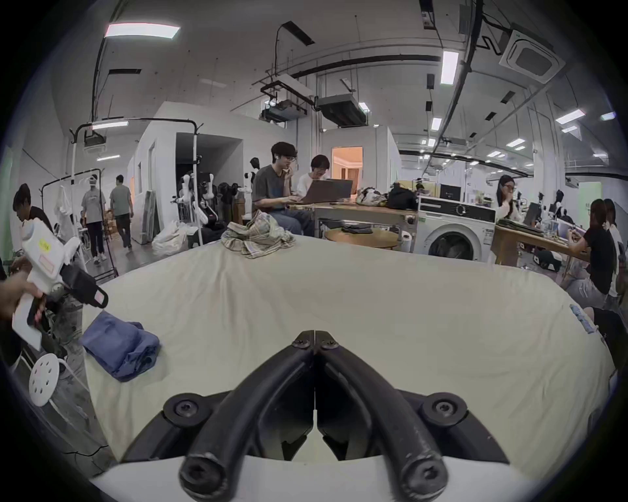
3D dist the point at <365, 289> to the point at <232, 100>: 604 cm.
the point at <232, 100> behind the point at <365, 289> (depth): 329 cm.
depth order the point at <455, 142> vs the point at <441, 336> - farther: The point at <455, 142>.
